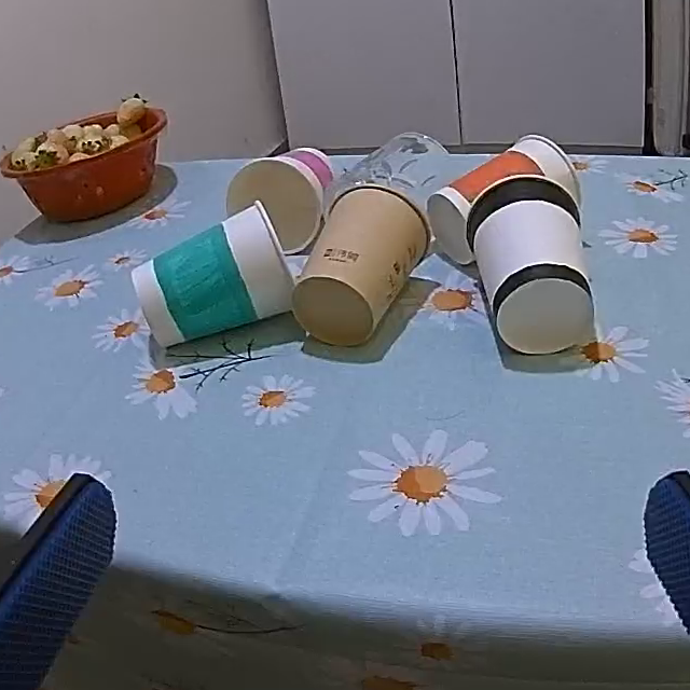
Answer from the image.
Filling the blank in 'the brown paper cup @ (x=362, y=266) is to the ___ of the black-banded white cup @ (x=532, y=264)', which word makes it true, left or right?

left

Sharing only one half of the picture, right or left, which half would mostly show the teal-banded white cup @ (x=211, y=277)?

left

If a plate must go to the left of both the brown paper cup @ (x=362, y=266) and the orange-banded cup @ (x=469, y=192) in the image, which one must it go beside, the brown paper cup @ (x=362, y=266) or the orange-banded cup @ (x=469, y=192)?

the brown paper cup

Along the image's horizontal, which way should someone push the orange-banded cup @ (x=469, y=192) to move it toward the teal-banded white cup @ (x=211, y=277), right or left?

left

